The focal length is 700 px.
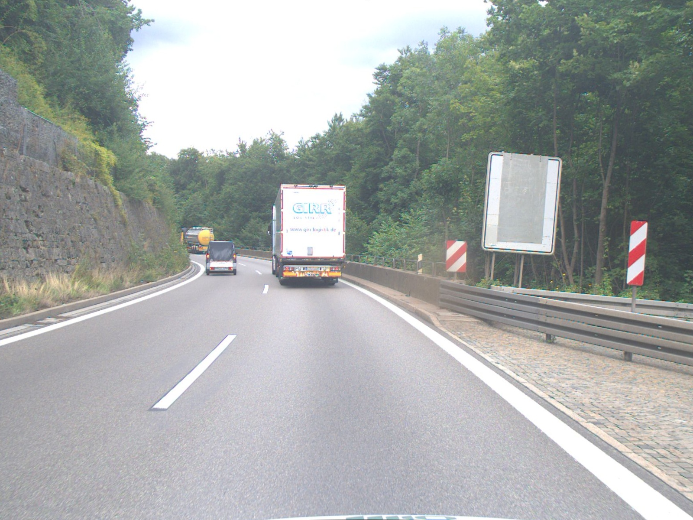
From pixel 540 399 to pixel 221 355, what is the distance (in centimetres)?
501

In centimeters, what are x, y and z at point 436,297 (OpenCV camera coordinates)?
(242, 94, 1868)

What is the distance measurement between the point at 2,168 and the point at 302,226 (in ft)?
37.7

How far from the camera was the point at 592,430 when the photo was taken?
615cm

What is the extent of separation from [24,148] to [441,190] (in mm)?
19709

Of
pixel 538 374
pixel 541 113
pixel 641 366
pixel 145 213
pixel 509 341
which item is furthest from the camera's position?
pixel 145 213

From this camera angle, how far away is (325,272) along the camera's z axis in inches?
1069

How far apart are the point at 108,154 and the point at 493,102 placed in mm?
16212

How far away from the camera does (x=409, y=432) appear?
611cm

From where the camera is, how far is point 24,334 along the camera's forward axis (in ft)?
42.9

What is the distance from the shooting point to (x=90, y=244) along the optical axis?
2389cm

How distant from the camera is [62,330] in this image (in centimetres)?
1386

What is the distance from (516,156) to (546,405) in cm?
2115

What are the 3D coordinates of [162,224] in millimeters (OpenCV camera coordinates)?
(-11744, -2149, 44927)

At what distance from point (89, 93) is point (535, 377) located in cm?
3061

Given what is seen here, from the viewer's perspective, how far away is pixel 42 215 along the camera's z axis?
779 inches

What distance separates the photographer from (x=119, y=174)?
32372mm

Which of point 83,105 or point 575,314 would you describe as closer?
point 575,314

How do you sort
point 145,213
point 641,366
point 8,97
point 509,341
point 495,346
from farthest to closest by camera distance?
point 145,213, point 8,97, point 509,341, point 495,346, point 641,366

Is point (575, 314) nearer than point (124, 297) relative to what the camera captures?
Yes

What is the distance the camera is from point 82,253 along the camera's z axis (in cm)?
2254

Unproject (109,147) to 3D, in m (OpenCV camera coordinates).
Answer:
(-10.79, -4.89, 32.11)

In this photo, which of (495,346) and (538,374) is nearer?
(538,374)
